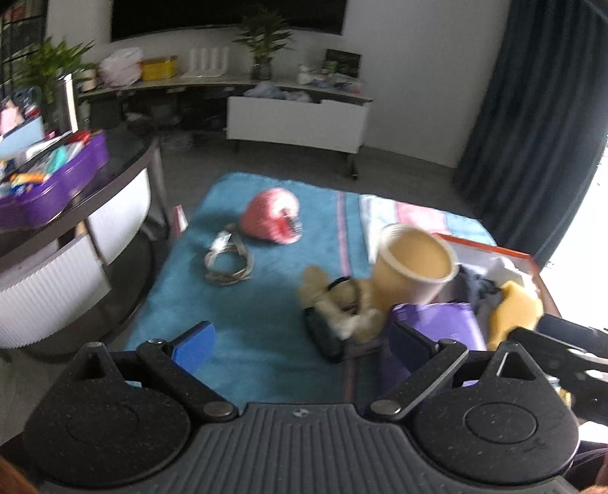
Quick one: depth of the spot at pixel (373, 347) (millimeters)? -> 272 millimeters.
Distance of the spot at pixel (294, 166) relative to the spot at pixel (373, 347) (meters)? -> 1.280 meters.
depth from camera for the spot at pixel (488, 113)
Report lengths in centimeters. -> 115.1 centimeters.
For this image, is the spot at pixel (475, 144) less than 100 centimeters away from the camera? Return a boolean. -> False
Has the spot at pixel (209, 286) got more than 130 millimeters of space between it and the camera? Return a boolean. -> True
